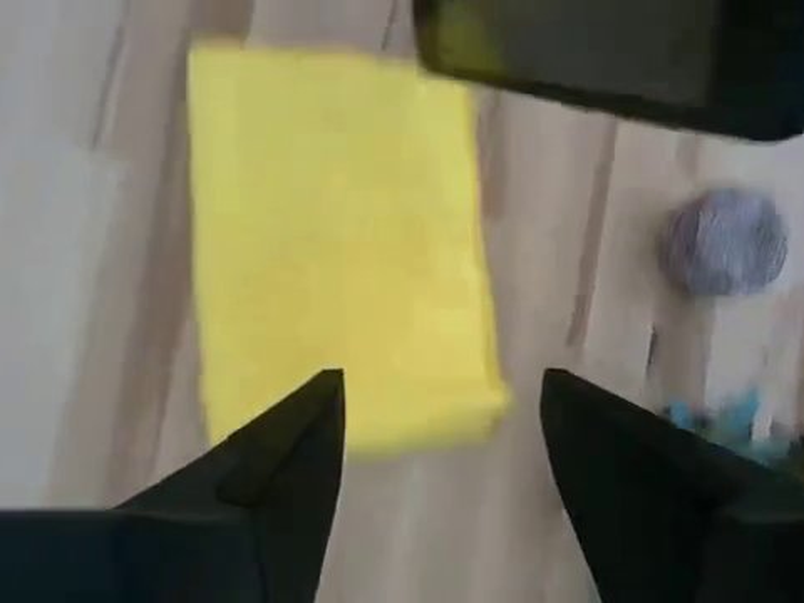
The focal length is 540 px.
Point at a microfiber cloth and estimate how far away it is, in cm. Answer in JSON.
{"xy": [342, 282], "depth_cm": 27.2}
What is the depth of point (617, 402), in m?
0.09
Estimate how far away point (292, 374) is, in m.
0.26
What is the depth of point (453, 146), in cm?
29.7
